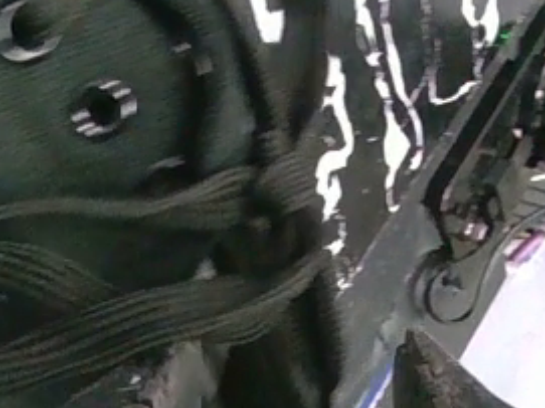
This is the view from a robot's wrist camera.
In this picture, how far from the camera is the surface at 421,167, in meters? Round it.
Its depth is about 0.34 m.
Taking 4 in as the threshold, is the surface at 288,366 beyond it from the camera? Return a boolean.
true
